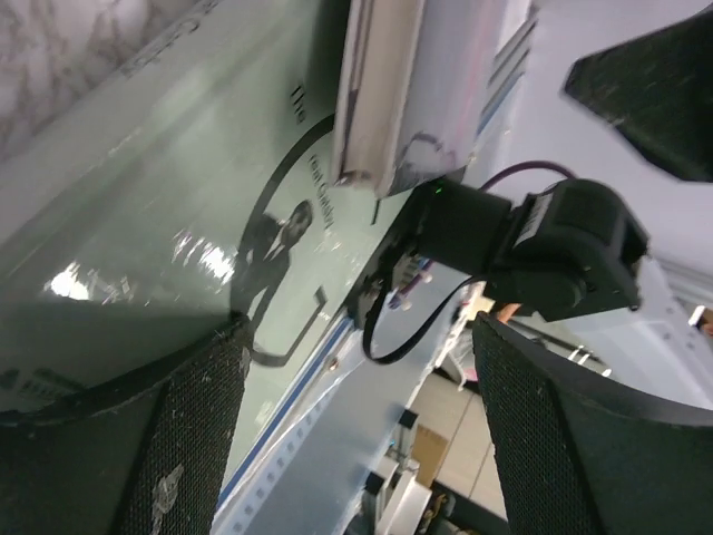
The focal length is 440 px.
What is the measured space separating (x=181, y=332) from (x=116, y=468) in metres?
0.056

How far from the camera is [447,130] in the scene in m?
0.172

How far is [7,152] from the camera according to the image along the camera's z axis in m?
0.085

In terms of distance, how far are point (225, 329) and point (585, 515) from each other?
0.338 feet

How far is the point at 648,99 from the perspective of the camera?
6.17 inches

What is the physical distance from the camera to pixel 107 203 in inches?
3.45

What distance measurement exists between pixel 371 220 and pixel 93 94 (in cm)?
14.4

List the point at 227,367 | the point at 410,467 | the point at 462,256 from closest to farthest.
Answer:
the point at 227,367 < the point at 462,256 < the point at 410,467

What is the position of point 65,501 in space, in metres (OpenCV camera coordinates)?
(-0.042, 0.032, 0.060)

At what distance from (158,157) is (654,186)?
60.5cm

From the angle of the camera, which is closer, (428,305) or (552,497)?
(552,497)

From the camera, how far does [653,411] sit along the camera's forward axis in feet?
0.224

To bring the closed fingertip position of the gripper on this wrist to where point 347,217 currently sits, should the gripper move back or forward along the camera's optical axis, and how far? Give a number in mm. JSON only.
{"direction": "forward", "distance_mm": 41}

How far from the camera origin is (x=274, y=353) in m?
0.180

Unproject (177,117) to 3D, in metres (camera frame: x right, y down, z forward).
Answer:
(-0.041, -0.033, 0.095)

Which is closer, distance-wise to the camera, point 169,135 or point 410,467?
point 169,135

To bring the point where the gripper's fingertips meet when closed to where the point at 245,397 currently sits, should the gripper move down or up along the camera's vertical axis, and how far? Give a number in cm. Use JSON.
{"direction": "down", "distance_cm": 3.2}

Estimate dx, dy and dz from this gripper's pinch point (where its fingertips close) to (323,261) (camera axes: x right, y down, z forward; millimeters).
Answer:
(-15, -22, 37)

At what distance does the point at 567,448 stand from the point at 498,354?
0.134 feet

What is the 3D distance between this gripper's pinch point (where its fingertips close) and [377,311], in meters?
0.156

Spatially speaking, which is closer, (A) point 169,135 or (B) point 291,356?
(A) point 169,135

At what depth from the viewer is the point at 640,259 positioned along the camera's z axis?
0.277 meters

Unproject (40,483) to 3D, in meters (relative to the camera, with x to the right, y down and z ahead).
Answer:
(-0.041, 0.028, 0.056)

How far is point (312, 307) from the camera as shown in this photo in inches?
7.70

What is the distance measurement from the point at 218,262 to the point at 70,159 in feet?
0.163

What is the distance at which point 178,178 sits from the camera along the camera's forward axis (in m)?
0.101

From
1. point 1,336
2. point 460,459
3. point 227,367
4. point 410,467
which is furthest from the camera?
point 460,459
